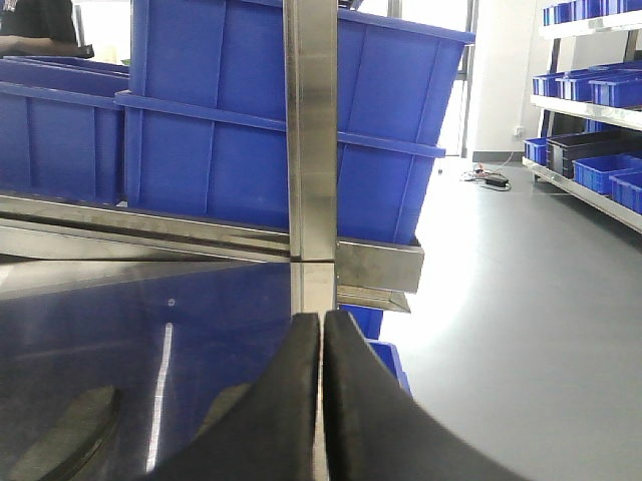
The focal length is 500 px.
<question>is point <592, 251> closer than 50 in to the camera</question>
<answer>No.</answer>
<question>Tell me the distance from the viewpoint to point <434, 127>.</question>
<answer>Approximately 28.0 in.</answer>
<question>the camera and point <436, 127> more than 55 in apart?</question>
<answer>No.</answer>
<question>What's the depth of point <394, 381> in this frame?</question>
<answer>Approximately 3.5 in.</answer>
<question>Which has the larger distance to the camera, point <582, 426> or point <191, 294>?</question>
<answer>Point <582, 426>.</answer>
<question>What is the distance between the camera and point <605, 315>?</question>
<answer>Approximately 93.2 in.</answer>
